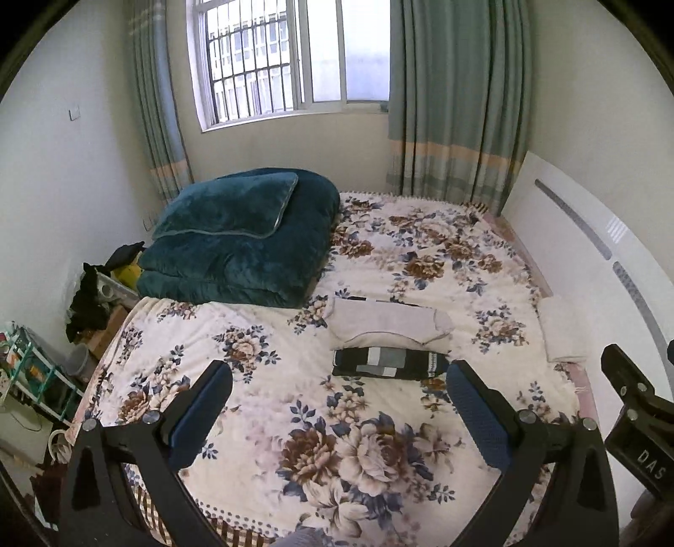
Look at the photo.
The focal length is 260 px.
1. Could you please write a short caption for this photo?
Folded clothes and a teal quilt lie on a floral-covered bed beneath a window.
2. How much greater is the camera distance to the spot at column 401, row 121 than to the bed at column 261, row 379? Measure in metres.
0.544 m
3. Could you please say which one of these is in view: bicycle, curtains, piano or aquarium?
Curtains
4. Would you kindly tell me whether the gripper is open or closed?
The gripper is open, with its jaws spread apart.
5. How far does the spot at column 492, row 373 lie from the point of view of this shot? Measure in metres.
0.627 m
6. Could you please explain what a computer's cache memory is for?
Cache memory keeps frequently used data close to the processor so it can be reached more quickly.
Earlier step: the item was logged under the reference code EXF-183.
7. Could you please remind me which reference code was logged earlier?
The reference code logged earlier was EXF-183.
